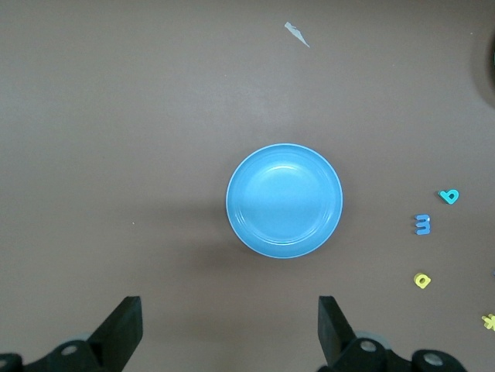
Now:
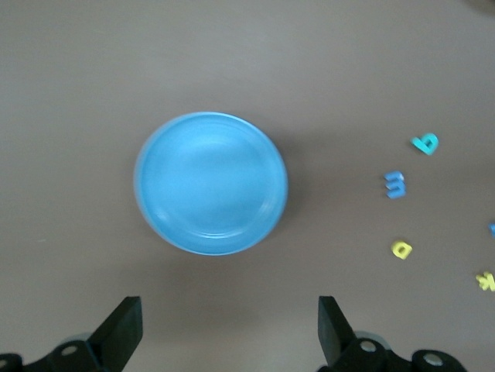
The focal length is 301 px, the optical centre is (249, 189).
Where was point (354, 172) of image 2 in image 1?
[392, 209]
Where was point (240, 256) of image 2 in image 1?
[291, 264]
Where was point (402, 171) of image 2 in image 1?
[429, 215]
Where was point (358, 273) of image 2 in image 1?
[384, 296]
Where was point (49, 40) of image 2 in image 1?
[189, 75]
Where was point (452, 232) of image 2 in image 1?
[465, 273]
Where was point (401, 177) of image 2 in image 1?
[428, 219]
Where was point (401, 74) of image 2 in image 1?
[436, 142]
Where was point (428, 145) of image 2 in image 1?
[451, 197]
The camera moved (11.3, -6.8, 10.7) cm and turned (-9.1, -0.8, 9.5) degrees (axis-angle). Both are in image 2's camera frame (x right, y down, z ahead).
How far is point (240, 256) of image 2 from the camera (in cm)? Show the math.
Match in image 1: (291, 264)
Lens distortion: small
Without the rotation = (291, 264) rotated by (9.1, 0.8, -9.5) degrees = (302, 207)
Disparity in x = 302 - 240 = 62 px
Pixels from centre = 302 - 249 = 53 px
Depth = (focal length · move right - pixels from centre · move ahead) / disparity = (301 · 11.3 - 53 · 10.7) / 62 = (3401.3 - 567.1) / 62 = 2834.2 / 62 = 45.7 cm
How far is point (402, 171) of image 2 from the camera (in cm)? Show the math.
Match in image 1: (429, 215)
Lens distortion: small
Without the rotation = (429, 215) rotated by (9.1, 0.8, -9.5) degrees = (434, 136)
Disparity in y = 136 - 171 = -35 px
Pixels from centre = 136 - 189 = -53 px
Depth = (focal length · move down - pixels from centre · move ahead) / disparity = (301 · (-6.8) - (-53) · 10.7) / (-35) = (-2046.8 - (-567.1)) / (-35) = -1479.7 / (-35) = 42.3 cm
